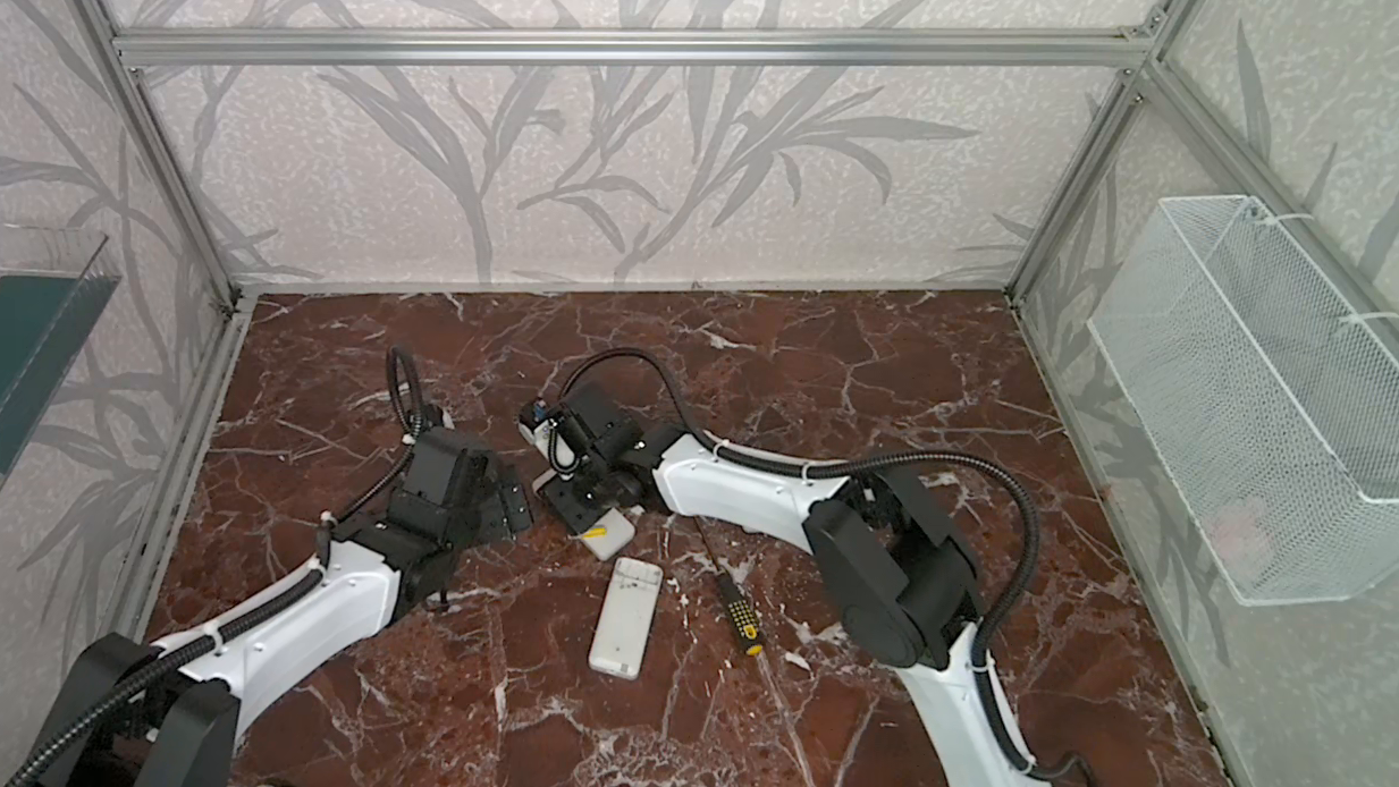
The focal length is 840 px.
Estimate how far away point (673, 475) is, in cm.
71.6
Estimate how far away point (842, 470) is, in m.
0.609
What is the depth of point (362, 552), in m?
0.621
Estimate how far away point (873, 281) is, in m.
1.300
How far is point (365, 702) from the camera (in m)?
0.869
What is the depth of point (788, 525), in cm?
63.1
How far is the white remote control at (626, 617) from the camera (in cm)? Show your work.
Endpoints: (610, 675), (642, 559)
Physical size: about 13.2 cm
Size in the image = sqrt((642 - 610)^2 + (675 - 559)^2) = 120 px
Distance from the camera = focal length * physical size / size in the image = 840 * 13.2 / 120 = 92.4 cm
